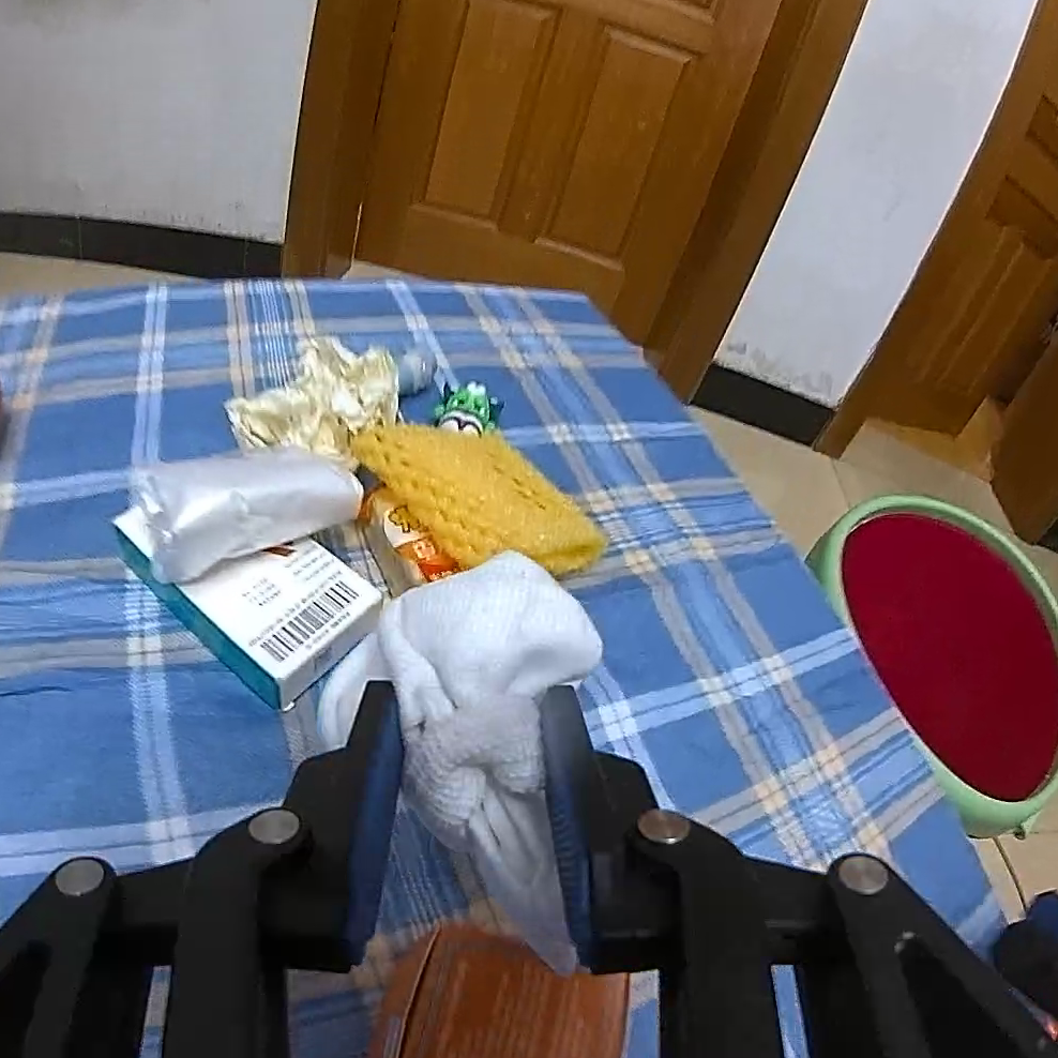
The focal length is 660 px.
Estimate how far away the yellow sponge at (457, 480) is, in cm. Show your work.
Actual span ≈ 8.3 cm
Endpoints: (396, 424), (560, 574)
Span in pixels = √((560 - 396)² + (574 - 424)²) = 222 px
Distance from the camera = focal length · actual span / span in pixels = 660 · 8.3 / 222 = 24.7 cm
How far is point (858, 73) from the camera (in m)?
0.85
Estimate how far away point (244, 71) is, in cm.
103.3
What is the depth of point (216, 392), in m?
0.29
